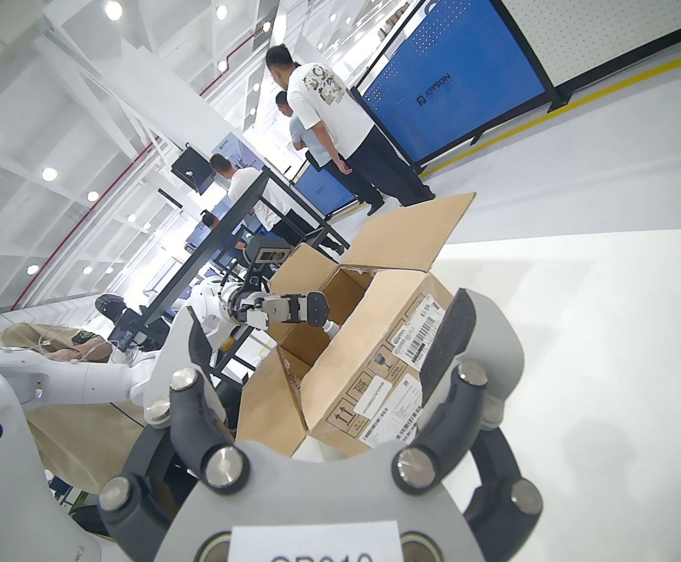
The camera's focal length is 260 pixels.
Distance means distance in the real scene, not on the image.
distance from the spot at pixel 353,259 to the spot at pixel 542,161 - 1.73 metres.
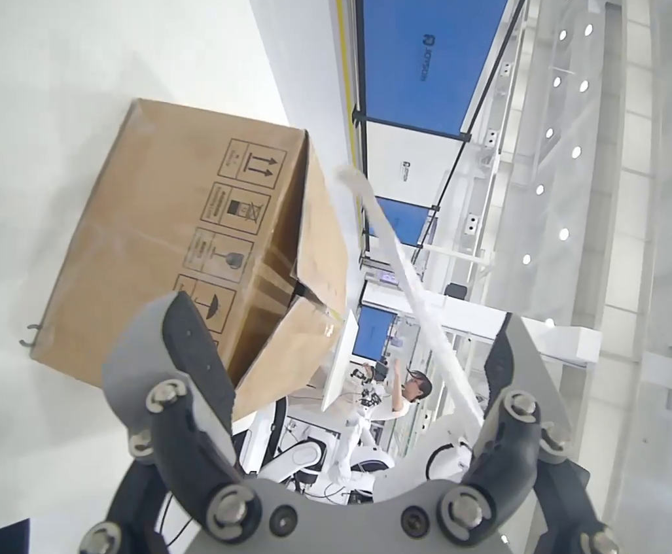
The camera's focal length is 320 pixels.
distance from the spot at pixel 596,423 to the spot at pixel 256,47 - 5.90 metres.
